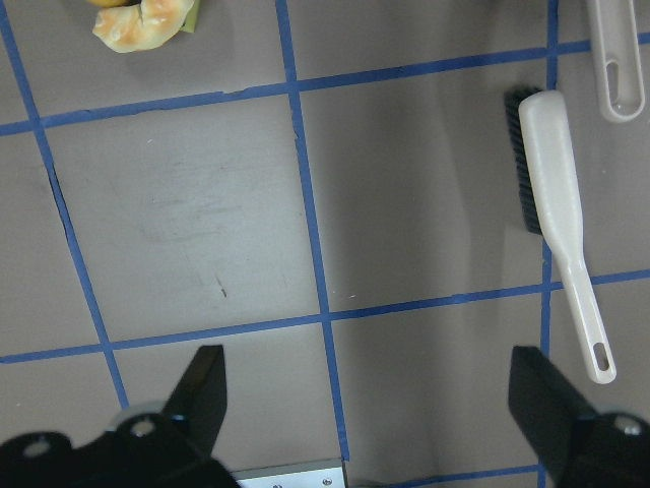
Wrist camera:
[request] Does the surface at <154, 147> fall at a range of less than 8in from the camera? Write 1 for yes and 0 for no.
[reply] 0
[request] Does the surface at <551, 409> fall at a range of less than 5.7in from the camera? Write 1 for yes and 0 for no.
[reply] 1
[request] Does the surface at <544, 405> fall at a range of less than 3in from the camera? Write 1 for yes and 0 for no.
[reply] 0
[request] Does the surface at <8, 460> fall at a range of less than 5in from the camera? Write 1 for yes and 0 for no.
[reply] 1
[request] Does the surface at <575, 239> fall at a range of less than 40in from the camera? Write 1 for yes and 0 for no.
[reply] 1
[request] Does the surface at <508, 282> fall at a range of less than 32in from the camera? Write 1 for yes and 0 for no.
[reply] 1
